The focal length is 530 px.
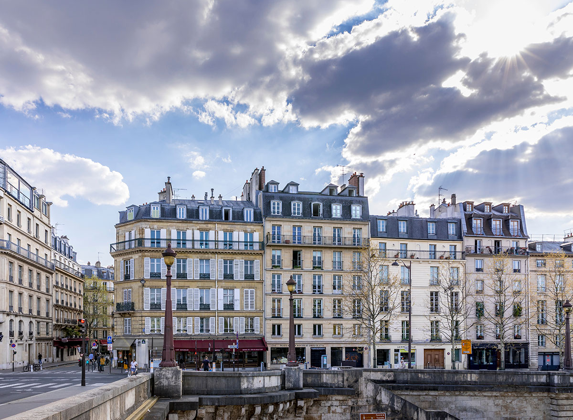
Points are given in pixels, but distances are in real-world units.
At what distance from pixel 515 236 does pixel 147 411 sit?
48.4m

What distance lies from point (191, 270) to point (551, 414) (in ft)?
96.0

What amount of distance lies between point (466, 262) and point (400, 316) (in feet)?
28.4

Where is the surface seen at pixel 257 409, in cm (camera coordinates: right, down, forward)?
(-94, 647, 1723)

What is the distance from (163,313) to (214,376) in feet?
93.0

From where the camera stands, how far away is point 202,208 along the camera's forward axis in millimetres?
46531

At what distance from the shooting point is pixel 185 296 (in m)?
44.5

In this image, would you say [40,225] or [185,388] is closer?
[185,388]

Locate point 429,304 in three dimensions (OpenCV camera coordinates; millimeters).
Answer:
(13272, 8701, 49156)

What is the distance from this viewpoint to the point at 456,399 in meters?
22.9

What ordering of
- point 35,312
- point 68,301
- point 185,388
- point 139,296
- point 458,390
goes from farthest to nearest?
1. point 68,301
2. point 35,312
3. point 139,296
4. point 458,390
5. point 185,388

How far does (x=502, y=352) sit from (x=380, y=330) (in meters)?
9.90

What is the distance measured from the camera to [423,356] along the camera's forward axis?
4831 cm

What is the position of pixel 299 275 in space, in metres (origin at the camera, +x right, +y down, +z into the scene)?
(1.16, 5.80, 46.75)

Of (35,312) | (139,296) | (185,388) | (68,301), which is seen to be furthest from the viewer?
(68,301)

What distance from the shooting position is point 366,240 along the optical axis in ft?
159

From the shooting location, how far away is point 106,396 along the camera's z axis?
8.53 meters

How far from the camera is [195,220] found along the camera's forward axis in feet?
149

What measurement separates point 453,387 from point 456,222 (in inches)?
1227

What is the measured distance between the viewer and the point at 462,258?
50656 mm

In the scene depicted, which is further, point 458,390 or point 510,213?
point 510,213

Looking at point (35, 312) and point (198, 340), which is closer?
point (198, 340)

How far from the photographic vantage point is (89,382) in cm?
2928
